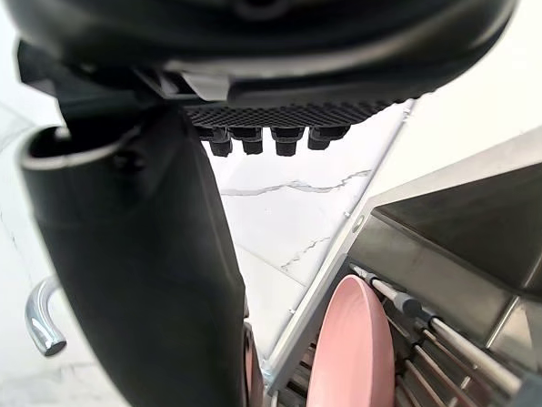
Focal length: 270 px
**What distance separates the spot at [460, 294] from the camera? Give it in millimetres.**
319 millimeters

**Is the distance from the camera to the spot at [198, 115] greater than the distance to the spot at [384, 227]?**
no

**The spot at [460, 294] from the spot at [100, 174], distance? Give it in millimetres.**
384 millimeters

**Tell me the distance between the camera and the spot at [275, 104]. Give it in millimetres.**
64 millimeters

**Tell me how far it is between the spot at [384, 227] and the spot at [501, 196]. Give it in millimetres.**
201 millimeters

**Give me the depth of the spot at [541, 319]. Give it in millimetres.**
284 millimeters

